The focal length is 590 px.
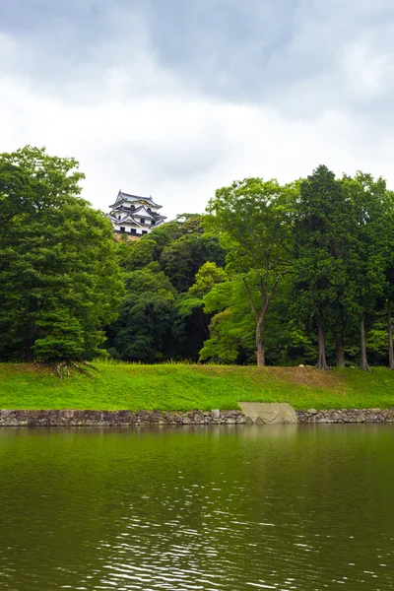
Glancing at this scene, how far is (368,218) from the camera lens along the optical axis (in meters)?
42.3

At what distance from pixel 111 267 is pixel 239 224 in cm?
988

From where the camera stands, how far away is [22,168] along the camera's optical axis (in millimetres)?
35406

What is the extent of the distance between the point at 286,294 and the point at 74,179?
18.0m

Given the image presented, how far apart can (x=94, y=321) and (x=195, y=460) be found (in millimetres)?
23390

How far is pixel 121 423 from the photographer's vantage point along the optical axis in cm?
3025

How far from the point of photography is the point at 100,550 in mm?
8586

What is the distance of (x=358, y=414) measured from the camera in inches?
1427

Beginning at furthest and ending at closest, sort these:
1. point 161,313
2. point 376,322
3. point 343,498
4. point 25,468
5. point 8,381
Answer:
point 161,313 > point 376,322 > point 8,381 > point 25,468 > point 343,498

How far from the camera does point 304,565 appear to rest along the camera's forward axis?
8.00m

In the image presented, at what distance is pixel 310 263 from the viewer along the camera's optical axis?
39375 mm

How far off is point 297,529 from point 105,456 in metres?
9.42

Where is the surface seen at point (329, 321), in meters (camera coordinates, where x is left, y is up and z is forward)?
(-8.77, -1.73, 38.94)

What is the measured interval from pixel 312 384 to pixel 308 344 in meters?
10.4

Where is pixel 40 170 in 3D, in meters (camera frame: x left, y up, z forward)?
(9.74, 7.77, 36.72)

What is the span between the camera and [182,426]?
30.7 metres

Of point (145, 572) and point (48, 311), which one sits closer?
point (145, 572)

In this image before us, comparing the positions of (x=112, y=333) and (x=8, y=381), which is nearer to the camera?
(x=8, y=381)

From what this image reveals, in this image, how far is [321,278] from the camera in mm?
39000

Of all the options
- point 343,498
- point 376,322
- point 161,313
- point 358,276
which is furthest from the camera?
point 161,313

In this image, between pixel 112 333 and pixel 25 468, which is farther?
pixel 112 333

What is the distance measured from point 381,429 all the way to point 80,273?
64.1 feet

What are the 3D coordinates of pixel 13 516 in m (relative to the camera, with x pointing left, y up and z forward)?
(3.23, -3.89, 10.36)
